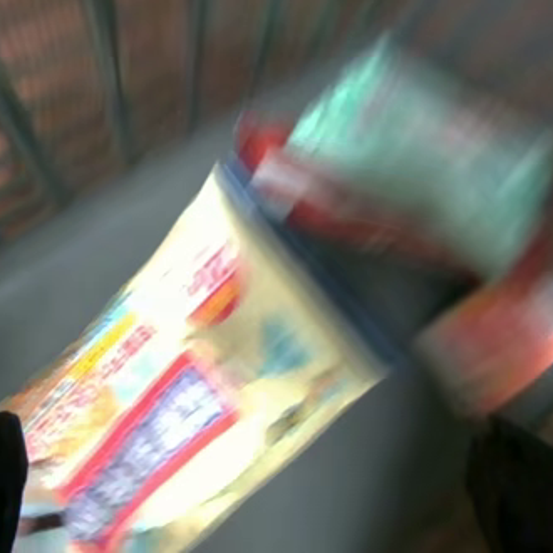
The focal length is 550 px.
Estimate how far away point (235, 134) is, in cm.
28.6
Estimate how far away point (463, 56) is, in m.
0.292
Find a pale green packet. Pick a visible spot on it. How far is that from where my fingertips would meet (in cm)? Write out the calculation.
Where the fingertips would meet: at (237, 445), depth: about 9.5 cm
Pale green packet: at (424, 143), depth: about 28.4 cm
Ahead = object depth - fingertip depth = 28.4 - 9.5 = 18.9 cm
Right of the fingertips: about 9.6 cm
Down from the fingertips: about -9.1 cm
Distance = sqrt(ahead^2 + right^2 + down^2) = sqrt(18.9^2 + 9.6^2 + (-9.1)^2) = 23.1 cm
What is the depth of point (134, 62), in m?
0.184
